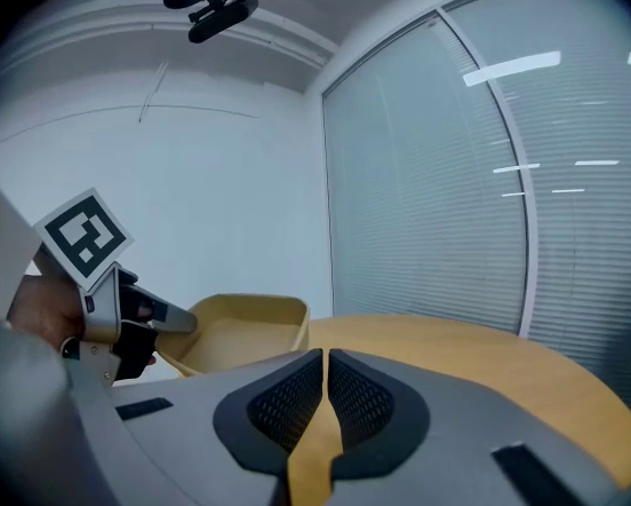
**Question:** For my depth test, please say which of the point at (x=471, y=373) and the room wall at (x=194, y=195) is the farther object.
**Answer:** the room wall at (x=194, y=195)

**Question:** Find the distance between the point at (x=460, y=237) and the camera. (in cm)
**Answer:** 51.8 cm

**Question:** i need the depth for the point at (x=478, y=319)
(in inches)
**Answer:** 17.8 in

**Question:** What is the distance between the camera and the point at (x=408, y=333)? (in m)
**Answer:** 0.443 m

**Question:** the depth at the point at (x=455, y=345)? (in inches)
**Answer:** 13.0 in

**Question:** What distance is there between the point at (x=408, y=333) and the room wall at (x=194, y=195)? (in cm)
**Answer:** 121.5 cm

